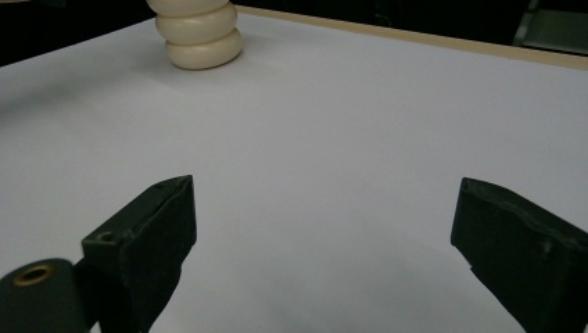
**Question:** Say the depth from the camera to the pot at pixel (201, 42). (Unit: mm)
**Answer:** I'd say 365 mm.

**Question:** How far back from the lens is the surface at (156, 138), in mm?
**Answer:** 282 mm.

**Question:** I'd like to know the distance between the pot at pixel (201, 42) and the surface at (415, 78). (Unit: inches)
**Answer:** Just about 10.0 in.

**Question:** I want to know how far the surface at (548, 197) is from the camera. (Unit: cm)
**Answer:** 19.2 cm or so.

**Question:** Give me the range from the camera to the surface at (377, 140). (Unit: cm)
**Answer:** Looks like 25.1 cm.

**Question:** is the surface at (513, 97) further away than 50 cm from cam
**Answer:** no

